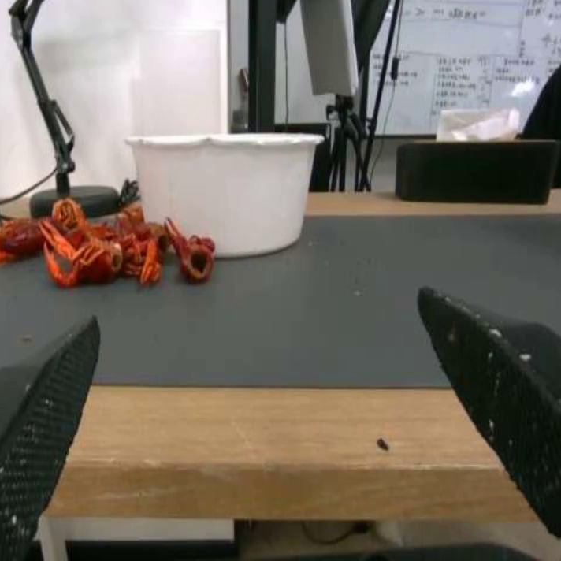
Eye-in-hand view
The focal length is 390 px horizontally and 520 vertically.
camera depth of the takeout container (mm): 366
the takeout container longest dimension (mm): 178
